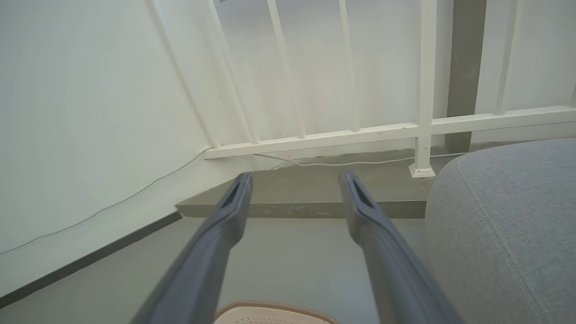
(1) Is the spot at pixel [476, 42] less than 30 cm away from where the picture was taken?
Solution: no
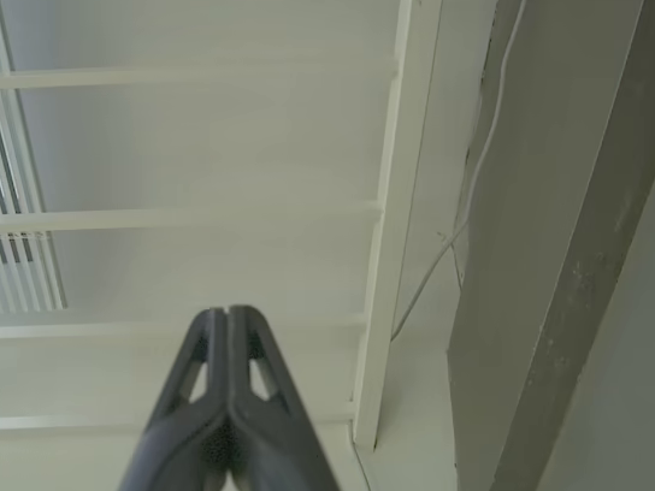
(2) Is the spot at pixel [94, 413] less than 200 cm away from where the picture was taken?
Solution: yes
